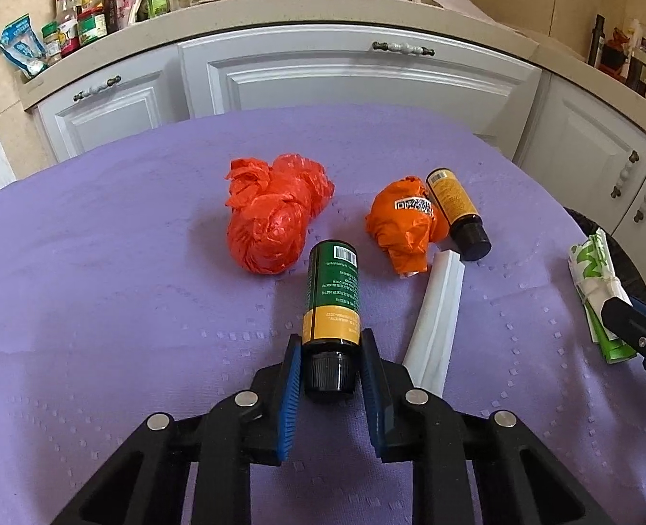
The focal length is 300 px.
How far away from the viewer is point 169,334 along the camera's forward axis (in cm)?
12.7

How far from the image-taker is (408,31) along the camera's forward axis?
392mm

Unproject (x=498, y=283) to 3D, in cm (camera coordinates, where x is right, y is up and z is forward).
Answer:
(10.1, -1.2, 14.6)

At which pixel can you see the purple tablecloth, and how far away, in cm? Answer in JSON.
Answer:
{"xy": [87, 283], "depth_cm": 14.5}

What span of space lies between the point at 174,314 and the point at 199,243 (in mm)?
51

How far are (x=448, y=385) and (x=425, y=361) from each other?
0.056 ft

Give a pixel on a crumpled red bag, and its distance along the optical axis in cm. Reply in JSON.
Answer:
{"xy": [274, 221], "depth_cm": 12.8}

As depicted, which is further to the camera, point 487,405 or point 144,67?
point 144,67

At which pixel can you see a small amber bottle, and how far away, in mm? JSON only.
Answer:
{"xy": [458, 211], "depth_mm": 162}

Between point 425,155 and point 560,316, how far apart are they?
177 mm

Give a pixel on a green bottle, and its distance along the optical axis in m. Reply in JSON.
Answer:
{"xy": [334, 293], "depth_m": 0.118}

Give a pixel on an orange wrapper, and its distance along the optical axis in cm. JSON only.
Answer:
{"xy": [403, 226], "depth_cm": 13.6}

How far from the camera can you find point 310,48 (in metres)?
0.398

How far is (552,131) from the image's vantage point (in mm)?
497

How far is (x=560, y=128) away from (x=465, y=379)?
2.358ft

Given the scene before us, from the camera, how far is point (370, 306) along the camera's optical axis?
0.139m

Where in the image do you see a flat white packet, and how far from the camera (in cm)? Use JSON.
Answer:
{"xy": [439, 326], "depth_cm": 12.0}

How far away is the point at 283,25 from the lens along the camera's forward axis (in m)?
0.381

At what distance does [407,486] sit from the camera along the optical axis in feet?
0.271

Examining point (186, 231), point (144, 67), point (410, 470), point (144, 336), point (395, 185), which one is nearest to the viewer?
point (410, 470)

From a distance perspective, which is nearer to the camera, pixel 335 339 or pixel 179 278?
pixel 335 339

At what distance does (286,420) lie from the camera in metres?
0.074

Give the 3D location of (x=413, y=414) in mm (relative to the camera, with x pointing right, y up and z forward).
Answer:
(25, -41, 69)
